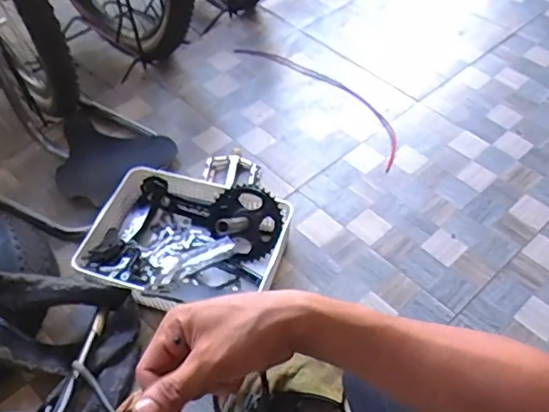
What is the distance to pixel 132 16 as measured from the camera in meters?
1.405

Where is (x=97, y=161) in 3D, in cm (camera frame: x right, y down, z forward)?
(-37.2, -9.3, 118.3)

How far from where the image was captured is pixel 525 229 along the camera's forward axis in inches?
41.54

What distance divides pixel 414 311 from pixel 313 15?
0.931 m

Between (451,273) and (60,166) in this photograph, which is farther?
(60,166)

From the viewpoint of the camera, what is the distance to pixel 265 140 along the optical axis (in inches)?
47.68

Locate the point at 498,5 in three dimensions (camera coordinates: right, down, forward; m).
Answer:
(0.616, -0.550, 1.539)

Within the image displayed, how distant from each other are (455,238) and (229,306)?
746mm

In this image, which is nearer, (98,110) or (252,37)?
(98,110)

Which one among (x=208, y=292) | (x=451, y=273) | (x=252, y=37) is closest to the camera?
(x=208, y=292)

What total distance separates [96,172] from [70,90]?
0.555 ft

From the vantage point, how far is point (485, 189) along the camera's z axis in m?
1.129

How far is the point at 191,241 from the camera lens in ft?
3.349

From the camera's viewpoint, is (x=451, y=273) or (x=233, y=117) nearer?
(x=451, y=273)

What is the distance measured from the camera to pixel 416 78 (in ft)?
4.360

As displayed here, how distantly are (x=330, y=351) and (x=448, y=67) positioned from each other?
3.664ft

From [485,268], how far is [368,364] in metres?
0.667

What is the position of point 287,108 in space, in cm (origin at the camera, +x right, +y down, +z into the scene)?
(3.1, -22.5, 130.4)

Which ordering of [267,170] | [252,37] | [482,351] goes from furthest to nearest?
[252,37], [267,170], [482,351]

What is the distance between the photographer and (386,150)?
1.197 metres

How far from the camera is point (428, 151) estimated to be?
3.941 feet

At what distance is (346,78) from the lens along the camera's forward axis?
1.366m

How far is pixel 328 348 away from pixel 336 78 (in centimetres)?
104.5
